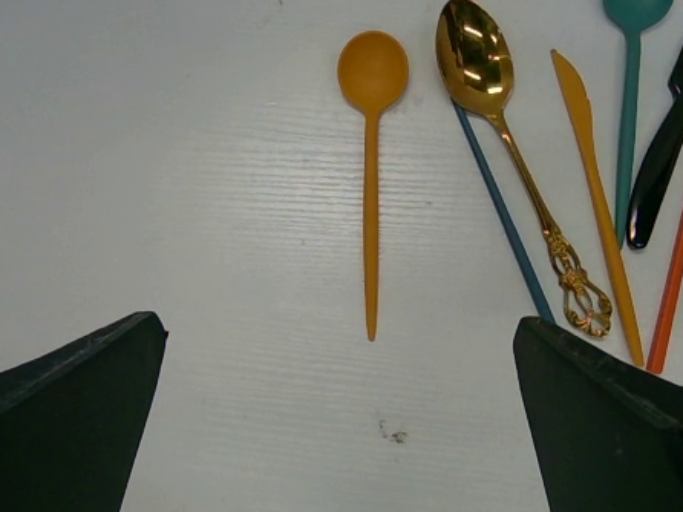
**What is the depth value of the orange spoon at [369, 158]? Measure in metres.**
0.346

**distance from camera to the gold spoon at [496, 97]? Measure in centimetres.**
33.5

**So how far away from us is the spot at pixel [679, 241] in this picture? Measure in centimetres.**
32.4

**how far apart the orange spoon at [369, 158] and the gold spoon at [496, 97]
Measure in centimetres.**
7.9

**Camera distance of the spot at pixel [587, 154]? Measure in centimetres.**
33.7

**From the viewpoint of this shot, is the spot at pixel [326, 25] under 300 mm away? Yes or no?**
No

